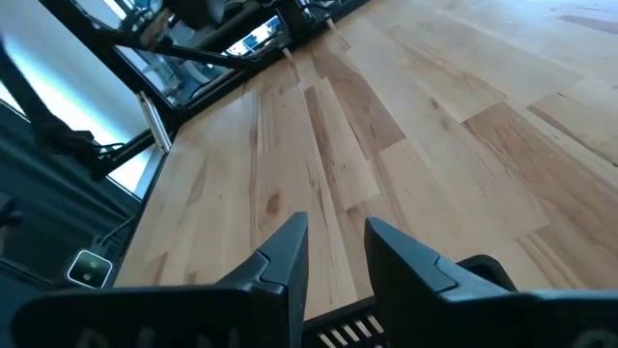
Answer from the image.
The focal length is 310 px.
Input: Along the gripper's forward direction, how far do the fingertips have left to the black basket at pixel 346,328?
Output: 2.1 cm
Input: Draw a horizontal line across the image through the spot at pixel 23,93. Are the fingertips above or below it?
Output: below
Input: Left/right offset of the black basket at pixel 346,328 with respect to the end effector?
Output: 0.5 cm right
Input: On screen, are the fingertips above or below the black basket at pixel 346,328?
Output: above
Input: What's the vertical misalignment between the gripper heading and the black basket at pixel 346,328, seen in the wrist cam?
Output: 6.9 cm down
